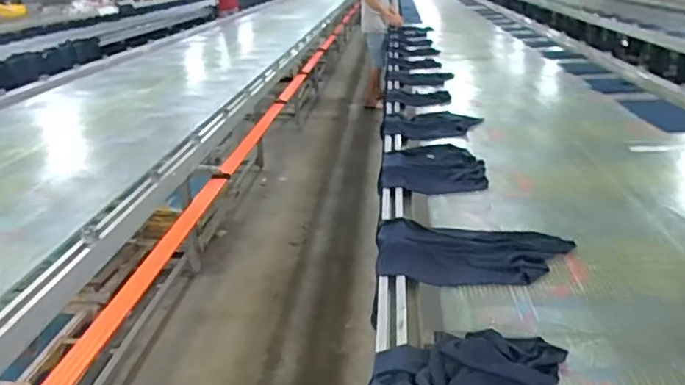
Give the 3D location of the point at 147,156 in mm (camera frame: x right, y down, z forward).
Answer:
(-761, -142, 2242)

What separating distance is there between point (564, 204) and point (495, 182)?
208 millimetres

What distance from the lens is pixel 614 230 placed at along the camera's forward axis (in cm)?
138.5

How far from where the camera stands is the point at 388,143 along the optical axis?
6.549ft

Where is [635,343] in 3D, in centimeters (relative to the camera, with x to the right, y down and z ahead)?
(49.9, 25.7, 98.0)

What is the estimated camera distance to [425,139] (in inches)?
85.42

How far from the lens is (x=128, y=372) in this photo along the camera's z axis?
2.107 metres

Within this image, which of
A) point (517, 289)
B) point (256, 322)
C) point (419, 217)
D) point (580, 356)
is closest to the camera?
point (580, 356)

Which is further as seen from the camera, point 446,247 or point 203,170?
point 203,170

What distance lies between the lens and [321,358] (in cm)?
217.1

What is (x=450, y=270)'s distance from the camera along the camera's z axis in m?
1.187

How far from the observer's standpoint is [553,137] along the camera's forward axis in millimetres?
2018

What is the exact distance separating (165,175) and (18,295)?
0.728 meters

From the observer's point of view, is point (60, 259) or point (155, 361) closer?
point (60, 259)

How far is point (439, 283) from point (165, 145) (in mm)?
1593

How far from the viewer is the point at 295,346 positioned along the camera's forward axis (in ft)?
7.440

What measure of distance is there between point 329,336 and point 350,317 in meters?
0.139

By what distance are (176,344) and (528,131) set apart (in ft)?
5.220

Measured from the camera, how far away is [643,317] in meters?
1.048

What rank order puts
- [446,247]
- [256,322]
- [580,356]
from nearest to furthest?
[580,356] < [446,247] < [256,322]

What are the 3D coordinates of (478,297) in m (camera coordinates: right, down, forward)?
(0.266, 0.204, 1.121)

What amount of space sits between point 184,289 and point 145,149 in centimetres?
73.7

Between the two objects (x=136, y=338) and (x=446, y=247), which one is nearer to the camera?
(x=446, y=247)
